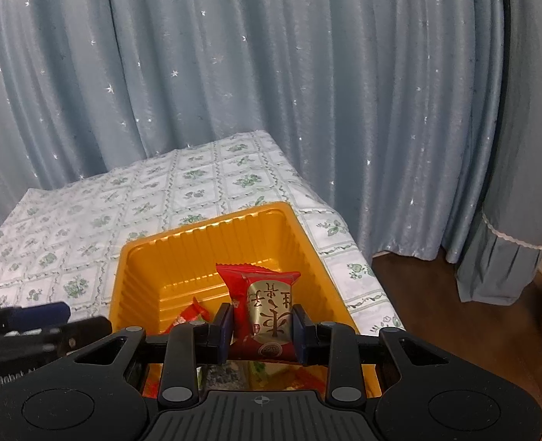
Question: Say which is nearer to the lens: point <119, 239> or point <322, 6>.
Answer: Point <119, 239>

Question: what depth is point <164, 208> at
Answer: 50 cm

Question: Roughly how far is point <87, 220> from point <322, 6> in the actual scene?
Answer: 81 cm

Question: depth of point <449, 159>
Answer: 97 cm

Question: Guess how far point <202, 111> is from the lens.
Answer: 76 cm

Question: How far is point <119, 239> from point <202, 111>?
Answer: 47 cm

